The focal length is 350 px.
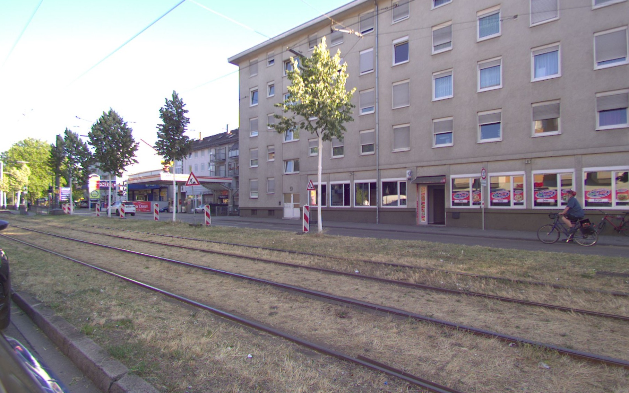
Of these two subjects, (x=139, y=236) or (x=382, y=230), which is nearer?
(x=139, y=236)

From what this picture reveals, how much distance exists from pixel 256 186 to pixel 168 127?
12.3 meters

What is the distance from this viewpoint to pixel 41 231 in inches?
712

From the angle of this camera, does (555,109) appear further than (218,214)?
No

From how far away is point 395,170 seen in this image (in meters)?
22.0

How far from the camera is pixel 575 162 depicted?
636 inches

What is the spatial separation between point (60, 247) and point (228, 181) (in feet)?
139

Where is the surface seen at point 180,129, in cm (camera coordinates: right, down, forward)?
(-739, -362, 1903)

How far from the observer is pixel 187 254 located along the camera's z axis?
31.5 feet

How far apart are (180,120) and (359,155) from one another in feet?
37.9

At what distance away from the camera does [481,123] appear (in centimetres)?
1883

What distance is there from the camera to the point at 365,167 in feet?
76.5

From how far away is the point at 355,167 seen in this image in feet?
78.7

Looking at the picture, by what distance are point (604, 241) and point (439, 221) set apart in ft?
34.5

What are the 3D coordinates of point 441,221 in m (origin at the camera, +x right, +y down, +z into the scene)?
(8.81, 1.68, 23.99)

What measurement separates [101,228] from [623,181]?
93.0 ft

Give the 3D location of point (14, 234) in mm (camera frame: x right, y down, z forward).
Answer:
(-14607, 1782, 16739)

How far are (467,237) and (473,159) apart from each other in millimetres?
5397

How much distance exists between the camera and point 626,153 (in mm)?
15050

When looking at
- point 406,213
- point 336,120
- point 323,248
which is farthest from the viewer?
point 406,213

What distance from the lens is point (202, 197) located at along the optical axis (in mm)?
65619

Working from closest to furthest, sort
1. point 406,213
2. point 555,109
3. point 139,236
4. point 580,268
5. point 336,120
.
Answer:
point 580,268 < point 336,120 < point 139,236 < point 555,109 < point 406,213

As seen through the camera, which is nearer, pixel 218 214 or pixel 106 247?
pixel 106 247
